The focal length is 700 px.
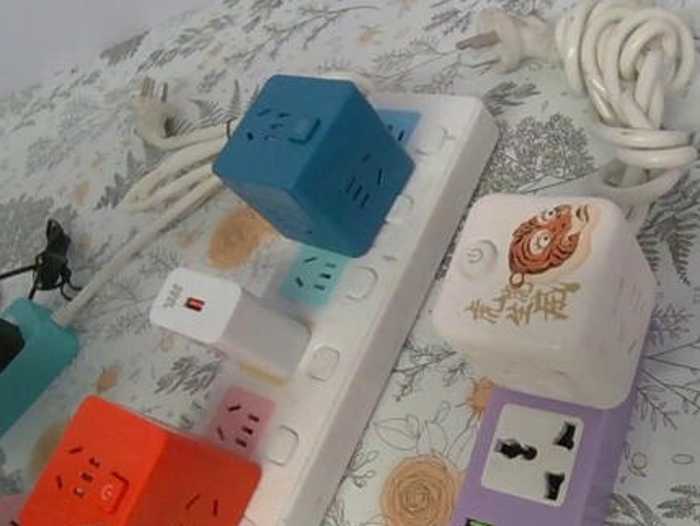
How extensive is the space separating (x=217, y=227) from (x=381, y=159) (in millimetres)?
169

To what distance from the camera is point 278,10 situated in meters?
0.567

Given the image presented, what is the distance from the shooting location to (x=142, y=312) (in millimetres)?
471

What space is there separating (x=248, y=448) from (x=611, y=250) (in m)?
0.195

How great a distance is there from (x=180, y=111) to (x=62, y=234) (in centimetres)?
12.6

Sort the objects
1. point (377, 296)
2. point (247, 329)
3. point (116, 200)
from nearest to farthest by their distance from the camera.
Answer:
1. point (247, 329)
2. point (377, 296)
3. point (116, 200)

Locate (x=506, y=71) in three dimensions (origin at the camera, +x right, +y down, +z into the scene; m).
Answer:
(0.088, -0.107, 0.391)

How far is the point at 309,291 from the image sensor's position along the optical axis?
35.6 cm

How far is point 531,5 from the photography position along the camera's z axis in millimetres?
418

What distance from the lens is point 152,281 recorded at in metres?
0.482

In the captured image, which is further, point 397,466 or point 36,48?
point 36,48

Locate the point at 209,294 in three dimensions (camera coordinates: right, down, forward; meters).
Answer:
(-0.060, 0.014, 0.315)

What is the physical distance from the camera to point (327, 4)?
0.536 metres

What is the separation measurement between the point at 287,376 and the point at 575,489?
14.8 cm

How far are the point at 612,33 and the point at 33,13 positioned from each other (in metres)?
0.537

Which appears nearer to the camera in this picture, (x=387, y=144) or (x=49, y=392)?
(x=387, y=144)

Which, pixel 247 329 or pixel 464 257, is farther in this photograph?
pixel 247 329

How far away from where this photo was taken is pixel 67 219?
0.577 meters

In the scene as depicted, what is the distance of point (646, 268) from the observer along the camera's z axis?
237 millimetres

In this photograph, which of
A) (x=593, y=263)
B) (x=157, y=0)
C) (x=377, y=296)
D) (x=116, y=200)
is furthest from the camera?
(x=157, y=0)

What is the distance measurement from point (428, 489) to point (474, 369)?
0.189ft

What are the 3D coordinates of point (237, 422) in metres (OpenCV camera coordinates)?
(-0.053, 0.076, 0.340)

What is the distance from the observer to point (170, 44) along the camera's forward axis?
0.632 m
